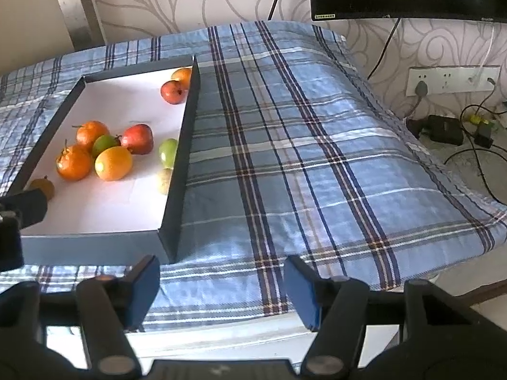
**In the picture, would the oval orange fruit seen at x=113, y=164 be moved right or left to get to the plaid cloth seen at x=299, y=162?**
right

**Based on the image, is the oval orange fruit seen at x=113, y=164 less than 60 millimeters across?**
yes

